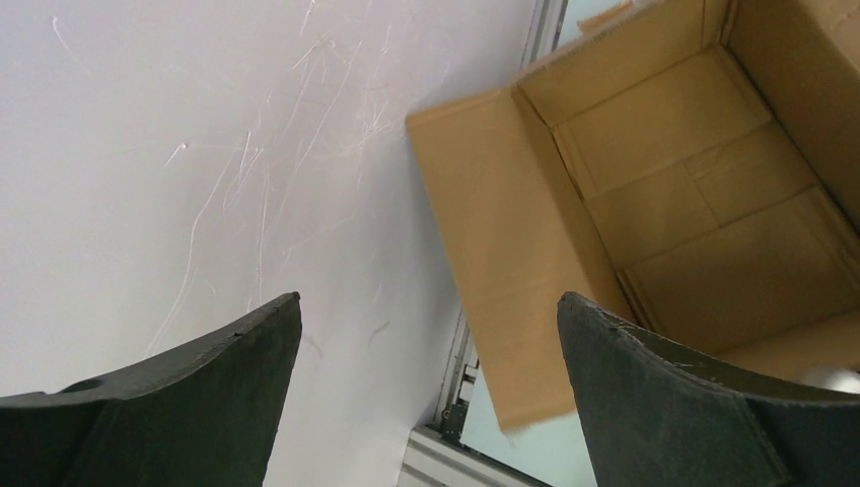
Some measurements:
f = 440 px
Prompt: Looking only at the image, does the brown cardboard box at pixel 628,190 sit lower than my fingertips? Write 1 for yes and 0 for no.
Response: 0.

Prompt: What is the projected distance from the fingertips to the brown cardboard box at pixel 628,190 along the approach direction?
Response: The forward offset of the brown cardboard box at pixel 628,190 from the gripper's fingertips along the approach axis is 25 centimetres.

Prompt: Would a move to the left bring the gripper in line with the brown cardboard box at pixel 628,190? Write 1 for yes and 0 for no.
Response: 0

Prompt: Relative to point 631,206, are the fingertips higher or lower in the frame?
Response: In the frame, the fingertips appear lower than point 631,206.

